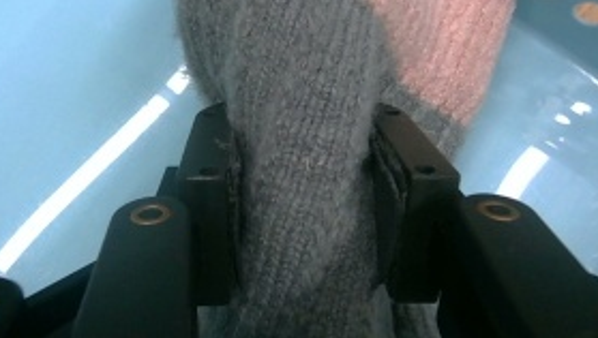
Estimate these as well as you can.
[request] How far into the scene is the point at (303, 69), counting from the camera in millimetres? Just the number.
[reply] 89
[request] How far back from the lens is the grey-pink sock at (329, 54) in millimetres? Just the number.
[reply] 90
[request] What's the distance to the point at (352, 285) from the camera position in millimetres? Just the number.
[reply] 88
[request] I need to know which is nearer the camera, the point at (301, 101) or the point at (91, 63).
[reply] point at (301, 101)
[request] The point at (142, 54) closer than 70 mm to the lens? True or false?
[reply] false
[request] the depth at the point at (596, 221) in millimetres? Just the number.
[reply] 151
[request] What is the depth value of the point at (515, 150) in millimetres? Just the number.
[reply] 152
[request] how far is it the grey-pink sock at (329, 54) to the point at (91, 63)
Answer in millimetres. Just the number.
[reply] 96
